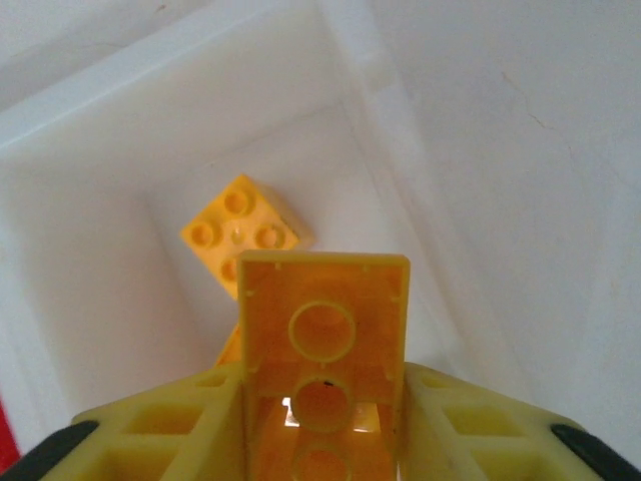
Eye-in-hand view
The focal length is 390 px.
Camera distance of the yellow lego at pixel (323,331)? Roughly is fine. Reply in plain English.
The yellow lego at pixel (323,331) has a depth from the camera of 80 mm.

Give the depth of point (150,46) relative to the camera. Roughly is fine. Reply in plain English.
Point (150,46) is at a depth of 99 mm.

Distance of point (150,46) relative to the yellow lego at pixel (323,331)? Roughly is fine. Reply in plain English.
Point (150,46) lies at a distance from the yellow lego at pixel (323,331) of about 82 mm.

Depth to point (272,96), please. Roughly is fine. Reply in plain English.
Relative to the camera, point (272,96) sits at a depth of 134 mm.

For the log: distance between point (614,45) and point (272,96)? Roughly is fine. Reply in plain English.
Point (272,96) lies at a distance from point (614,45) of about 137 mm.

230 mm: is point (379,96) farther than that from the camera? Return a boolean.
False

